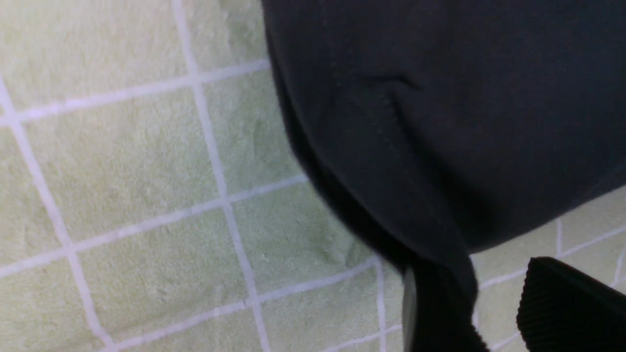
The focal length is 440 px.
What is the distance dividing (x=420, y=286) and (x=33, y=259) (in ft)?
0.358

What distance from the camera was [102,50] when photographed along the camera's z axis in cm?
11.6

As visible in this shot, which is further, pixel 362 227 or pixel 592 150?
pixel 592 150

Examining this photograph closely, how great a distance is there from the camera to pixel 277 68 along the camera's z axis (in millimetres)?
134

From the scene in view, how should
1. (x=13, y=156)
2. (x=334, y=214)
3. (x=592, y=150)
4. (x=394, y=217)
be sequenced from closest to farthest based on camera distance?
(x=13, y=156)
(x=394, y=217)
(x=334, y=214)
(x=592, y=150)

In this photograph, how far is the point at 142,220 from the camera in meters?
0.136

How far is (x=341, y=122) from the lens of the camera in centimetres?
14.0

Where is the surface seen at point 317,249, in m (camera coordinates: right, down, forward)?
(0.001, 0.025, 0.164)

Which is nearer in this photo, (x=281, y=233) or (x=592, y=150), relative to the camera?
(x=281, y=233)

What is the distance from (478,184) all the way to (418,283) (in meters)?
0.076

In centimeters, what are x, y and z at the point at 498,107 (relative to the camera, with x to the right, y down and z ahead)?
(6.7, -2.7, 16.2)

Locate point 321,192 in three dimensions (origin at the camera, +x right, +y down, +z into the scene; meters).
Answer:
(0.002, 0.004, 0.147)

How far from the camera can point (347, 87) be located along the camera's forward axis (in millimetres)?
140

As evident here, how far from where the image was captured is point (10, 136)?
0.379 ft

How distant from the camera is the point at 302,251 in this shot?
0.530 feet

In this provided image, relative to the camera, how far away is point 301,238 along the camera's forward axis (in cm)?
15.9

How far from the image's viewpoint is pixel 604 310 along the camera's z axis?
0.301 feet

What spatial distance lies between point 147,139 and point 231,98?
1.07 inches

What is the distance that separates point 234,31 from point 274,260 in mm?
79

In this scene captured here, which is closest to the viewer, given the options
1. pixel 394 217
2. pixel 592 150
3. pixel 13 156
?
pixel 13 156

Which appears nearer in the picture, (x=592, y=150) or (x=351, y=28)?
(x=351, y=28)

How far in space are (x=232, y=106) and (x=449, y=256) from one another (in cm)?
8.0
